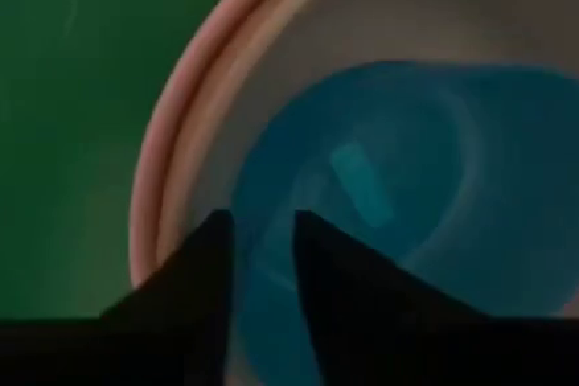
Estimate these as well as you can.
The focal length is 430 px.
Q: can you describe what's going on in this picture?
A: it's a dim, blurry view looking down at a round, pink-rimmed container with a blue shape inside it and a small pale blue-green rectangular patch on the blue. the container is against a green background. two dark gripper fingers reach in from the bottom.
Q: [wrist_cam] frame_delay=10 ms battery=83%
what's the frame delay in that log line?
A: the frame delay is 10 ms.
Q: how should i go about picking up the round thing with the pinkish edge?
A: grip it gently by the rim
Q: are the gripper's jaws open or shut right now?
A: they're open, with a gap between the two dark tips.
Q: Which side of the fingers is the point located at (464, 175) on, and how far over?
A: right: 7.0cm
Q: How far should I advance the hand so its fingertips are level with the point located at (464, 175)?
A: 3.8cm
